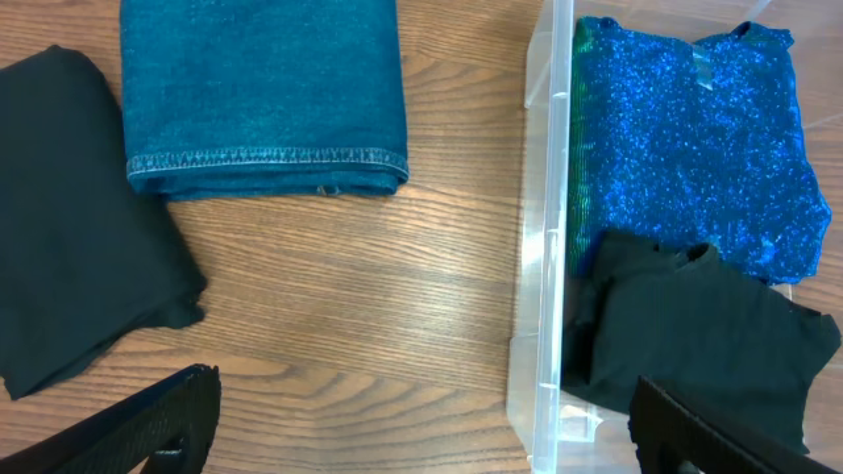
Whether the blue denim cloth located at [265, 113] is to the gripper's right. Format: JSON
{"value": false}
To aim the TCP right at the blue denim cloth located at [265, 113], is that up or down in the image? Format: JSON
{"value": "up"}
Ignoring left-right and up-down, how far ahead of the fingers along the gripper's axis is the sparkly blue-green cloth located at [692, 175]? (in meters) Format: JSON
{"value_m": 0.252}
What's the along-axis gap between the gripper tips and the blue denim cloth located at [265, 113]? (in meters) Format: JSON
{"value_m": 0.248}
